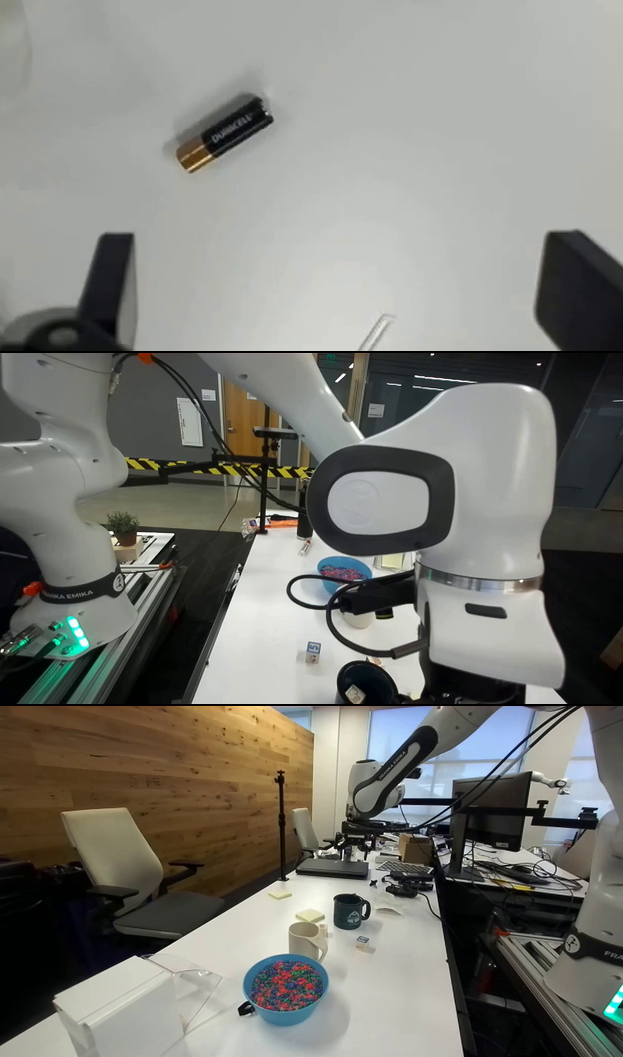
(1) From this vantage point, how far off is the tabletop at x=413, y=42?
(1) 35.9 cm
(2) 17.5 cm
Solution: (1)
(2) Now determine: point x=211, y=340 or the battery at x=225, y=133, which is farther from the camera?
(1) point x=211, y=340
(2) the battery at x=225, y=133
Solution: (1)
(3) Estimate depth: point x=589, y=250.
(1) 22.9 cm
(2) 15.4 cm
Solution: (2)
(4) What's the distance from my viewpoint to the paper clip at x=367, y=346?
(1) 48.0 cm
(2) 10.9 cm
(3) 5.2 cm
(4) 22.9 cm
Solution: (1)
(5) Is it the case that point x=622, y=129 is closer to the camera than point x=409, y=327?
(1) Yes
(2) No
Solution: (1)
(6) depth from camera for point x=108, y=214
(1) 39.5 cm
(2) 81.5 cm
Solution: (1)
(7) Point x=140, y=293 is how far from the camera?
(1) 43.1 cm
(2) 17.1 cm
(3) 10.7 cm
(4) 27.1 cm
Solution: (1)
